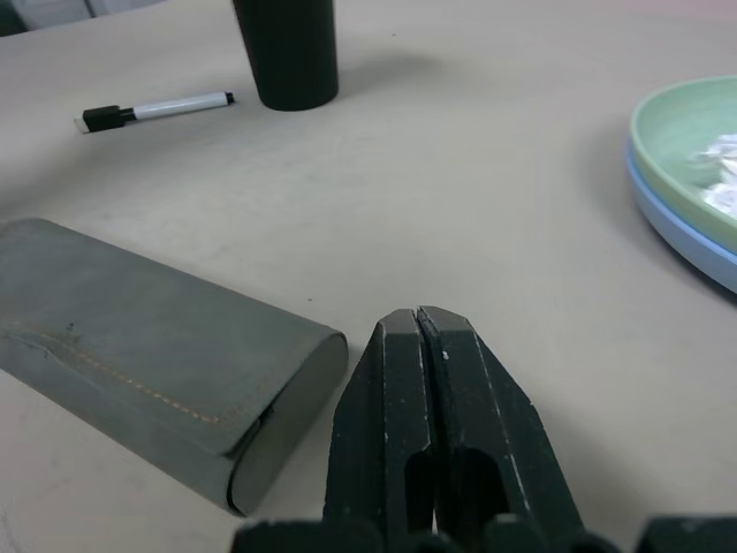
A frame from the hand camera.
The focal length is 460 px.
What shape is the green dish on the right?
Round and shallow
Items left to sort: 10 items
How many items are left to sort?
10 items
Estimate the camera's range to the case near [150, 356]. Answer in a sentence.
As far as I can tell, the case near [150, 356] is 119 mm from the camera.
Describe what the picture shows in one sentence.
A black gripper points over a pale table holding a grey-green stitched case, a marker, a dark cup and a green dish stacked on a blue one with something white and crumpled inside.
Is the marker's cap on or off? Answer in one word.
On
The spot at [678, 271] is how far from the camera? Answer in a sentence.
The range from the camera to the spot at [678, 271] is 164 mm.
